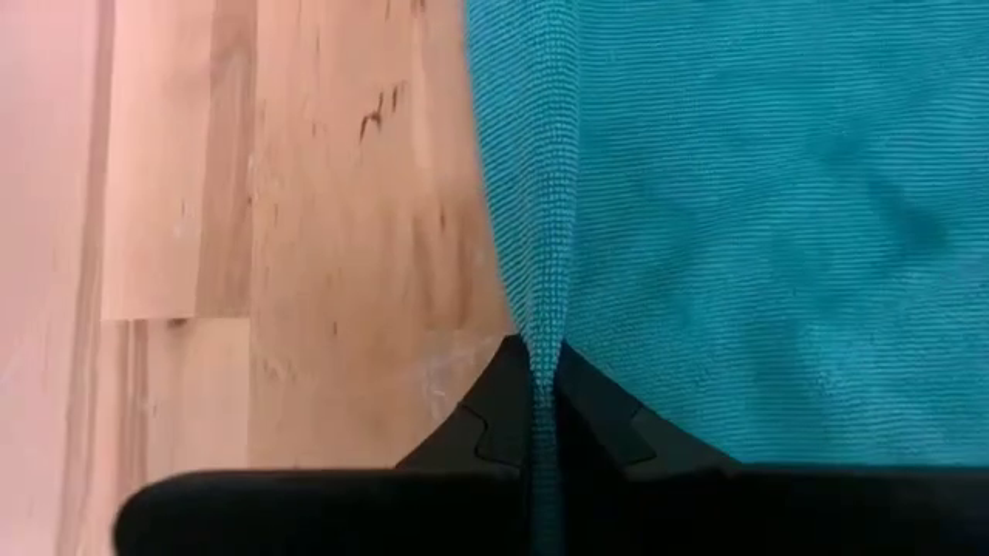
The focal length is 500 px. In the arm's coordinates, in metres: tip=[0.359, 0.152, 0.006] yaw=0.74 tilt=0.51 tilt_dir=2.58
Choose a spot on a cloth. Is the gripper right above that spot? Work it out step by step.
Cloth: at (736, 144)
Going straight down, the gripper lands at: (544, 363)
Gap right in the image ≈ 0.045 m
Gap up in the image ≈ 0.051 m
Image right, in the arm's axes = (cos(yaw), sin(yaw)) = (cos(0.74), sin(0.74)) = (0.738, 0.674)
Image up, in the arm's axes = (-sin(yaw), cos(yaw)) = (-0.674, 0.738)
Move = gap right × image right + gap up × image up = 0.045 × (0.738, 0.674) + 0.051 × (-0.674, 0.738) = (-0.001, 0.068) m
Goal = tip + move = (0.359, 0.152) + (-0.001, 0.068) = (0.358, 0.220) m
Length of the move = √((-0.001)² + 0.068²) = 0.068 m
Lined up (within 0.02 m)? 0.068 ≥ 0.02, so no
